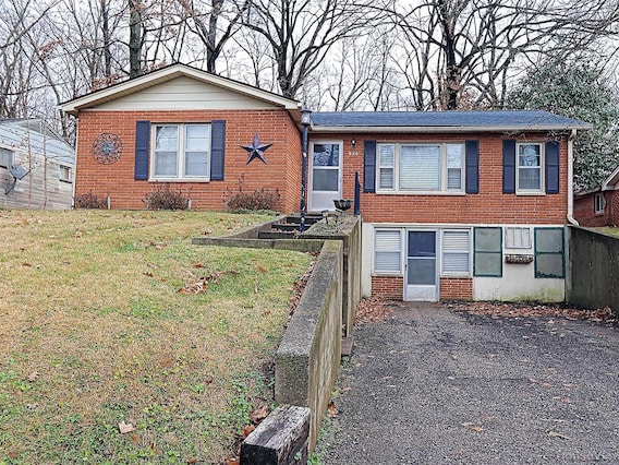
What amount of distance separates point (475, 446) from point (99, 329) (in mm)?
3093

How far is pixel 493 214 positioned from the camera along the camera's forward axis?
1259 cm

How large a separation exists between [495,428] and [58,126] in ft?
94.8

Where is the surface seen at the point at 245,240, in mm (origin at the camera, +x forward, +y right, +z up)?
(6707, -878, -113)

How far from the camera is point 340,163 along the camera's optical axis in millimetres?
13143

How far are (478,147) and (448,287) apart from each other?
3791 mm

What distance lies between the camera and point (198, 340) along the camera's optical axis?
3.68 m

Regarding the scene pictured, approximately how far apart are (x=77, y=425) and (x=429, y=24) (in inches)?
938

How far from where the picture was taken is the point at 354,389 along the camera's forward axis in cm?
530

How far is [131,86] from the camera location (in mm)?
12085

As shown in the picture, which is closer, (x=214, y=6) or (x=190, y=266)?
(x=190, y=266)

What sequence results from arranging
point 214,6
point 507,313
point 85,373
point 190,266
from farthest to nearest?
point 214,6 > point 507,313 > point 190,266 > point 85,373

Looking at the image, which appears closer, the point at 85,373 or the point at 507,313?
the point at 85,373

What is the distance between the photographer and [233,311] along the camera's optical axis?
426cm

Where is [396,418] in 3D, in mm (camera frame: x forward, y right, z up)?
(4507, 815, -1745)

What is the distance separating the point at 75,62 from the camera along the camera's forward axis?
2432 cm

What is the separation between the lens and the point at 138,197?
12.3 m

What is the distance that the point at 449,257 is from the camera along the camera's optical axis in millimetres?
12738

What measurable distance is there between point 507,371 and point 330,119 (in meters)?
10.2

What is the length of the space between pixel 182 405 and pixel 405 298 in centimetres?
1037

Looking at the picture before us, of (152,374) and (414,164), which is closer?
(152,374)

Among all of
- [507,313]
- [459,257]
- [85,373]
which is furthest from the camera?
[459,257]

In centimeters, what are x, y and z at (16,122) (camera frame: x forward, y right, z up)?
(1842, -1094, 410)
